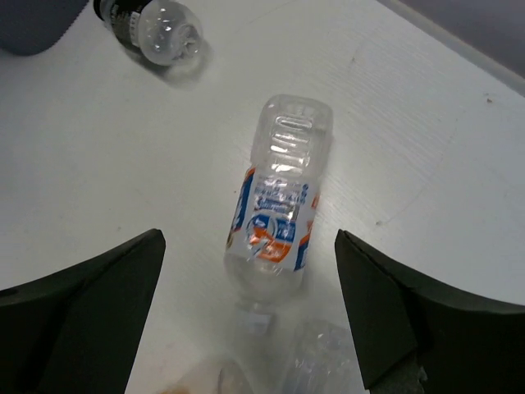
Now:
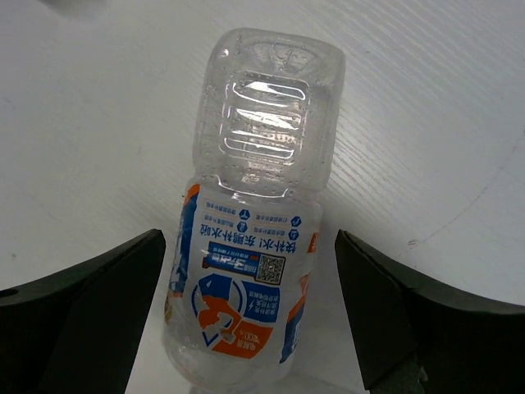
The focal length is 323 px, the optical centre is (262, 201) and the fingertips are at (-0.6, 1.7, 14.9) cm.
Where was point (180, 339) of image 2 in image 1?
[236, 255]
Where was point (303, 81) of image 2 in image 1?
[311, 122]
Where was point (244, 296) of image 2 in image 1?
[276, 226]
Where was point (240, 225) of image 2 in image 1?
[276, 187]
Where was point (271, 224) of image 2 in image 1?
[292, 187]
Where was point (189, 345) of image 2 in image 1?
[242, 258]
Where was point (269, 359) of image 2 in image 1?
[288, 266]
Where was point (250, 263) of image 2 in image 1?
[280, 208]
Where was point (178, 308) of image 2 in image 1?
[237, 237]
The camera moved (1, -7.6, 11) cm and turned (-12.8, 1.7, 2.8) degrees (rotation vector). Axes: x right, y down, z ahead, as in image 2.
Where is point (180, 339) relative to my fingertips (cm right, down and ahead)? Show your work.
Match in image 1: (236, 255)
Lens distortion: small
Corrected for the turn = (236, 255) rotated by (12.8, -1.7, -2.8) degrees = (228, 184)
Parallax in y = 184 - 339 = -155 px
Pixels from centre = 184 - 201 = -17 px
Depth = (focal length * move down - pixels from centre * move ahead) / parallax = (323 * (-7.6) - (-17) * 11) / (-155) = (-2454.8 - (-187)) / (-155) = -2267.8 / (-155) = 14.6 cm
Right of the camera = (x - centre x) * depth / focal length = (180 - 262) * 14.6 / 323 = -3.7 cm
Down from the camera = (y - centre y) * depth / focal length = (339 - 201) * 14.6 / 323 = 6.2 cm
From the fingertips = (right, down, depth) - fingertips = (-3.7, 6.2, 14.6) - (-0.6, 1.7, 14.9) = (-3.1, 4.5, -0.3) cm
Between the fingers? no
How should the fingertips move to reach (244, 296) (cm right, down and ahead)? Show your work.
Match in image 1: (276, 226)
Lens distortion: small
Corrected for the turn = (276, 226) rotated by (12.8, -1.7, -2.8) degrees = (266, 153)
Parallax in y = 153 - 296 = -143 px
Pixels from centre = 153 - 201 = -48 px
Depth = (focal length * move down - pixels from centre * move ahead) / parallax = (323 * (-7.6) - (-48) * 11) / (-143) = (-2454.8 - (-528)) / (-143) = -1926.8 / (-143) = 13.5 cm
Right of the camera = (x - centre x) * depth / focal length = (244 - 262) * 13.5 / 323 = -0.8 cm
Down from the camera = (y - centre y) * depth / focal length = (296 - 201) * 13.5 / 323 = 4.0 cm
From the fingertips = (right, down, depth) - fingertips = (-0.8, 4.0, 13.5) - (-0.6, 1.7, 14.9) = (-0.2, 2.3, -1.4) cm
Between the fingers? maybe
